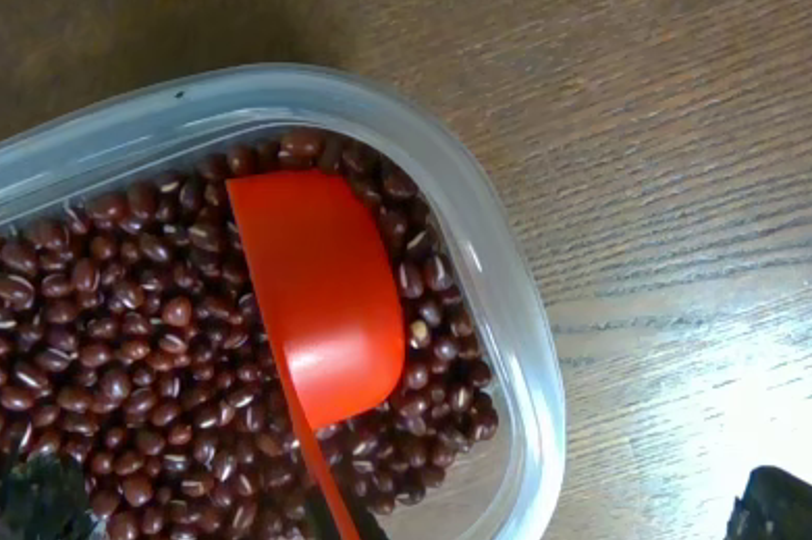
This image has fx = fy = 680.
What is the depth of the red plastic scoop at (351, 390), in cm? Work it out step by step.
Actual size ≈ 2.4 cm
Edge pixels: (288, 407), (399, 378)
Size in pixels = √((399 − 288)² + (407 − 378)²) = 115 px
Depth = focal length × actual size / size in pixels = 680 × 2.4 / 115 = 14.2 cm
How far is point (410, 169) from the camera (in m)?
0.120
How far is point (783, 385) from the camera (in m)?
0.208
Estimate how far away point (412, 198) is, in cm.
14.4
